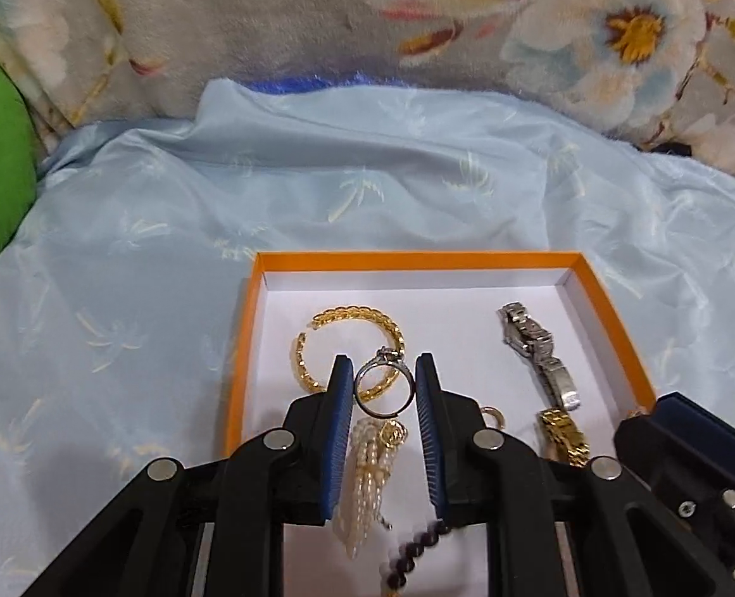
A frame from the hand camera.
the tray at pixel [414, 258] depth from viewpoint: 222 mm
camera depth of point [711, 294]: 234 mm
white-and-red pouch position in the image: not in view
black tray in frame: no
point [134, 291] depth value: 218 mm
